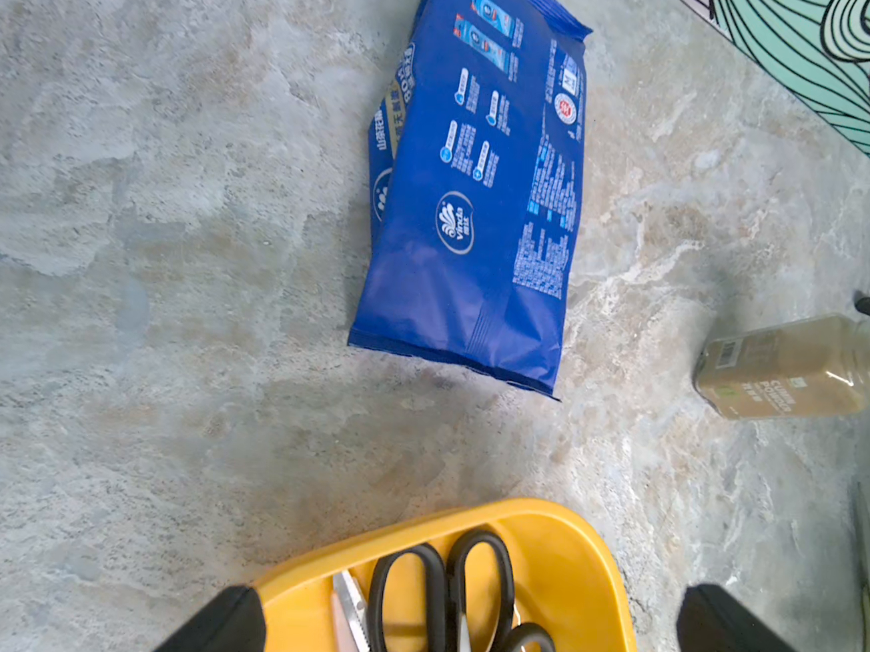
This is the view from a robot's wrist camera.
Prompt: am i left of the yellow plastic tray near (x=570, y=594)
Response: yes

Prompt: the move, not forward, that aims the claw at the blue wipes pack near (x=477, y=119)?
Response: right by 3mm, up by 85mm

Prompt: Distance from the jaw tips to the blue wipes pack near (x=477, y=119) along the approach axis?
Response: about 180mm

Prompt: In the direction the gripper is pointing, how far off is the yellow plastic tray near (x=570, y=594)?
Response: about 70mm

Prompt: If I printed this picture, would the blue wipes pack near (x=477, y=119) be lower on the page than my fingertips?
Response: no

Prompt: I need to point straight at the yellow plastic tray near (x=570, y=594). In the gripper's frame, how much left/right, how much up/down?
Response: right by 44mm, down by 90mm

